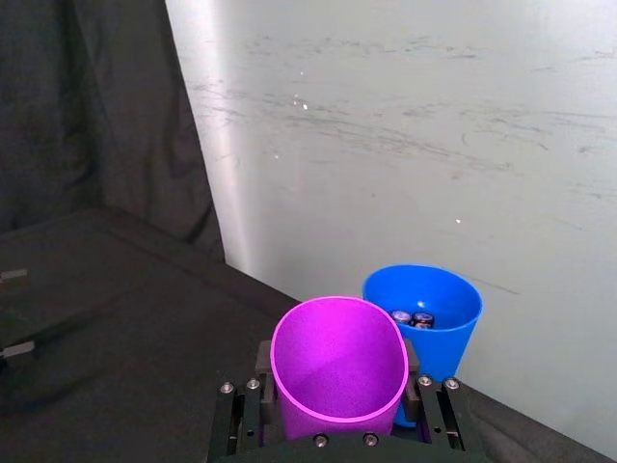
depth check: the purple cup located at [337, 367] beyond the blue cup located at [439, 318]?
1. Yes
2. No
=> 2
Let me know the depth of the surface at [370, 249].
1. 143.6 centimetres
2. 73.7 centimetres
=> 2
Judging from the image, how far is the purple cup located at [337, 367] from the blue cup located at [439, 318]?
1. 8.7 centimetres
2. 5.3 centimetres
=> 1
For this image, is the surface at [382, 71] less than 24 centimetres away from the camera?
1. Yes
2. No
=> 2
